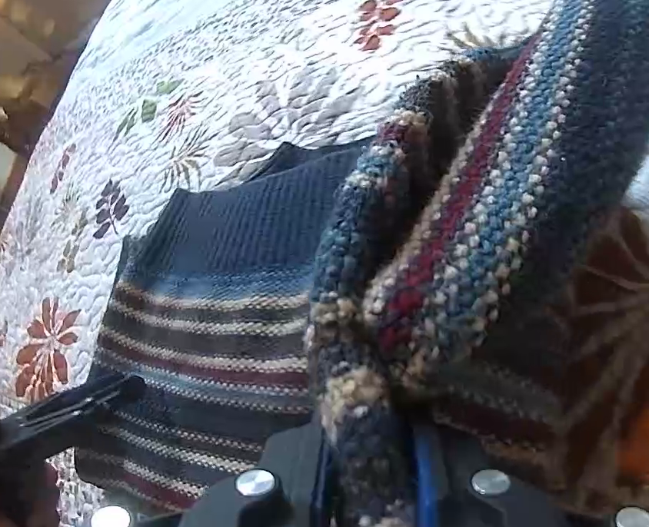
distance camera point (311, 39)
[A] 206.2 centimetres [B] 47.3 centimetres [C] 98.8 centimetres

B

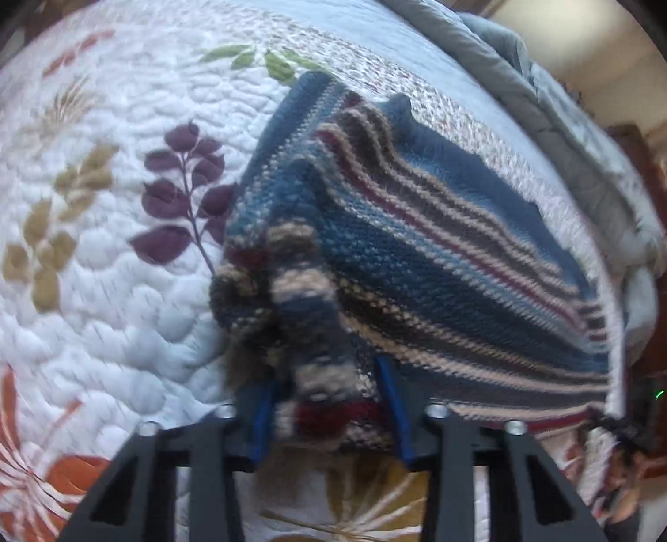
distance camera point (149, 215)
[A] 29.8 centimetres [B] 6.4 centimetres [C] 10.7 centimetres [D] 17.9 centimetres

C

